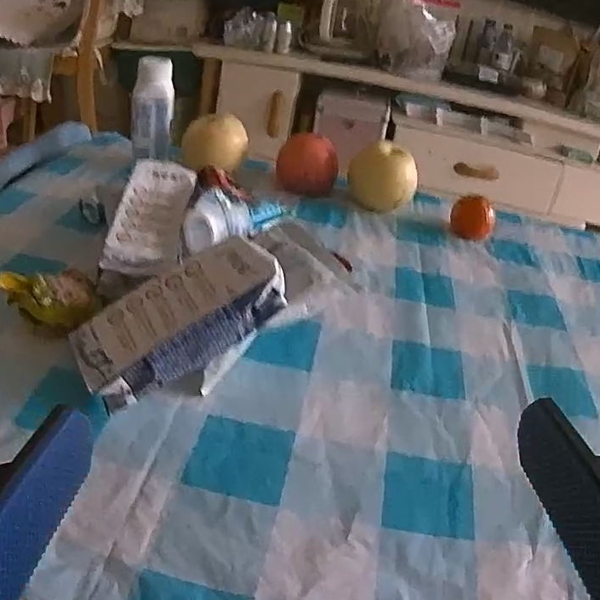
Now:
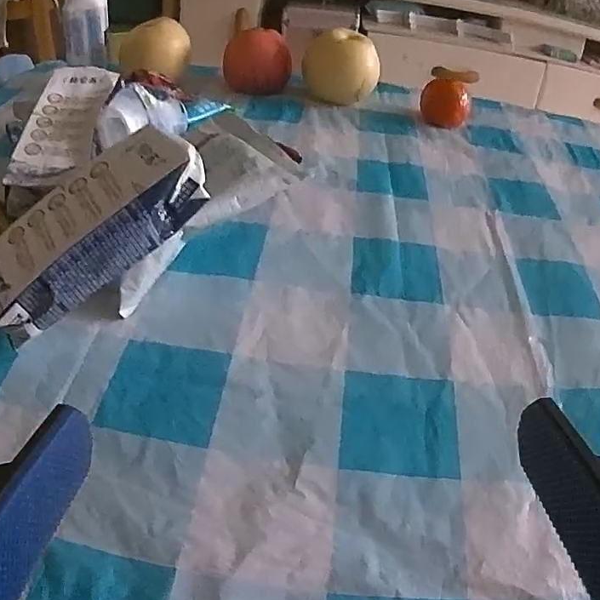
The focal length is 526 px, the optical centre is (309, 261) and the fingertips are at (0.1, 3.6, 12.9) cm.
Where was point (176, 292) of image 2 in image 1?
[246, 376]
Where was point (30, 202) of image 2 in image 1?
[122, 286]
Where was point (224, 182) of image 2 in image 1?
[296, 290]
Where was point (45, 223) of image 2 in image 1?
[144, 310]
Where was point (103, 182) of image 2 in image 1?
[198, 282]
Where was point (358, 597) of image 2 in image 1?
out of view
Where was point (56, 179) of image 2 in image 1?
[148, 269]
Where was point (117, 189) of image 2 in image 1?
[211, 290]
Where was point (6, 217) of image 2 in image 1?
[97, 295]
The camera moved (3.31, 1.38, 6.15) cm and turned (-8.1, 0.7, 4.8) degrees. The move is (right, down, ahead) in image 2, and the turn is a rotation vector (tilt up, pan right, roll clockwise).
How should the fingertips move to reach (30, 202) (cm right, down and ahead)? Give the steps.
Match in image 1: (122, 286)
Lens distortion: too large to triangulate
Estimated depth ~ 28.2 cm
Right of the camera ~ -16.8 cm
Down from the camera ~ -3.5 cm
Offset = (right, down, depth) - fingertips = (-16.8, -3.5, 28.2) - (0.1, 3.6, 12.9) = (-16.9, -7.1, 15.3) cm
Is that point where the fingertips would close? no
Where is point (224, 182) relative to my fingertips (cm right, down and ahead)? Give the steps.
Match in image 1: (296, 290)
Lens distortion: small
Corrected for the turn = (296, 290) rotated by (8.1, -0.7, -4.8) degrees = (289, 217)
Shift in x = 289 - 224 = 65 px
Pixels from centre = 289 - 309 = -20 px
Depth = (focal length * move right - pixels from centre * move ahead) / shift = (526 * 3.31 - (-20) * 6.15) / 65 = (1741.06 - (-123)) / 65 = 1864.06 / 65 = 28.7 cm
Right of the camera = (x - centre x) * depth / focal length = (224 - 309) * 28.7 / 526 = -4.6 cm
Down from the camera = (y - centre y) * depth / focal length = (182 - 261) * 28.7 / 526 = -4.3 cm
Offset = (right, down, depth) - fingertips = (-4.6, -4.3, 28.7) - (0.1, 3.6, 12.9) = (-4.7, -7.9, 15.8) cm
Is that point where the fingertips would close? no
